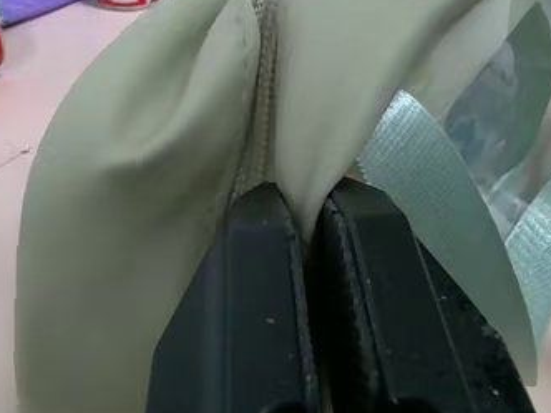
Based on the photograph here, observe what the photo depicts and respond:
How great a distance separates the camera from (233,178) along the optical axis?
0.356ft

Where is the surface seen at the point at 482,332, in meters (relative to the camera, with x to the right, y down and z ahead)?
(0.021, 0.013, 0.068)

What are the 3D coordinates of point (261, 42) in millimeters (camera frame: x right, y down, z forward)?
(-2, -27, 107)

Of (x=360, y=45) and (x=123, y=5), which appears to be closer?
(x=360, y=45)

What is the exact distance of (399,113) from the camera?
0.10m

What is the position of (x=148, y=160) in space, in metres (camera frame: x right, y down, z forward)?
(-0.020, -0.008, 0.103)

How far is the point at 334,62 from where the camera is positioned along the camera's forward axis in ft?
0.33

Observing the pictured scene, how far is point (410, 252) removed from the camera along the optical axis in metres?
0.07

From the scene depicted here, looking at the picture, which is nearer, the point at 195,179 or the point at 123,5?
the point at 195,179

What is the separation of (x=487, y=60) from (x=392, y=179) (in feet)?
0.14

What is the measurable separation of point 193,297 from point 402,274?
23 millimetres

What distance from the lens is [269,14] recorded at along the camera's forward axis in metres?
0.11

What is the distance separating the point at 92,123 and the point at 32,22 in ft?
1.38

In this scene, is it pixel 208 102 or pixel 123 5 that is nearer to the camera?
pixel 208 102

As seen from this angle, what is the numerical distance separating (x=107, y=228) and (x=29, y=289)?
0.02m

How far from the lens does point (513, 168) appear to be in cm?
19.7

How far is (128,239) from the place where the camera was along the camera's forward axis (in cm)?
11.0

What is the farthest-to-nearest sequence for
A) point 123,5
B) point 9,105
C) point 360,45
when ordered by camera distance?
point 123,5
point 9,105
point 360,45

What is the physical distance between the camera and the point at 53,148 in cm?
10.8

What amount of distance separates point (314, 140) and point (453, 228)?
3.6 cm

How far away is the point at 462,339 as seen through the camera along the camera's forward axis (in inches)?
2.64

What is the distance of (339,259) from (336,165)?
20 mm

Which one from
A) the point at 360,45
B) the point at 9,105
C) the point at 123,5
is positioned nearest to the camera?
the point at 360,45
